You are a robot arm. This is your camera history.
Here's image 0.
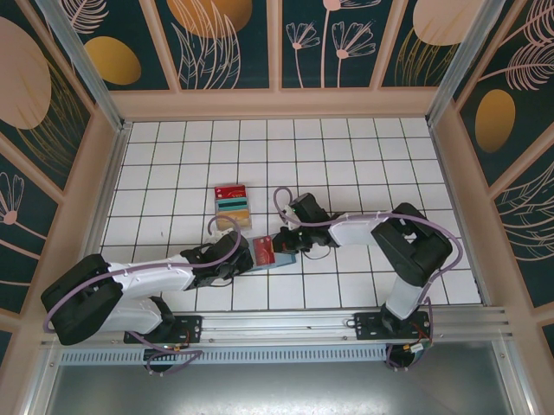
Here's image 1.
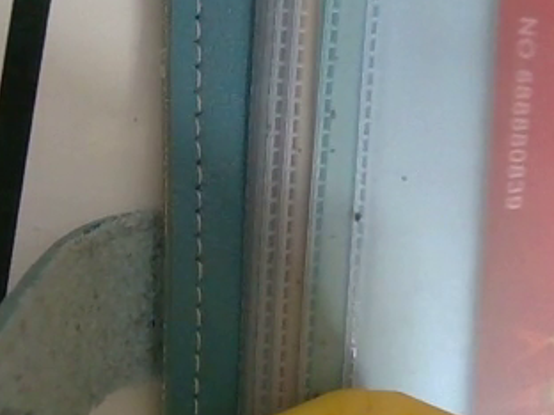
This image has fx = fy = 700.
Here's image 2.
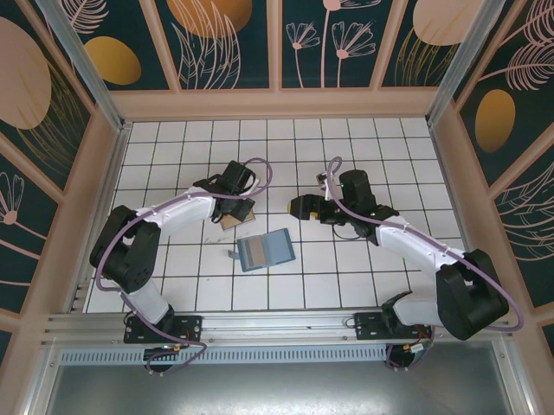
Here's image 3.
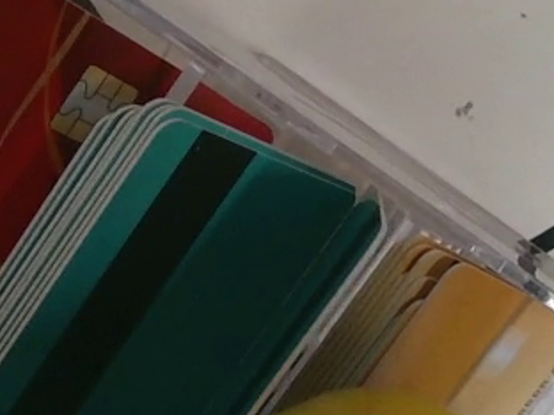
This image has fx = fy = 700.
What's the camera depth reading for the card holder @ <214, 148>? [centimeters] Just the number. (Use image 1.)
8.4
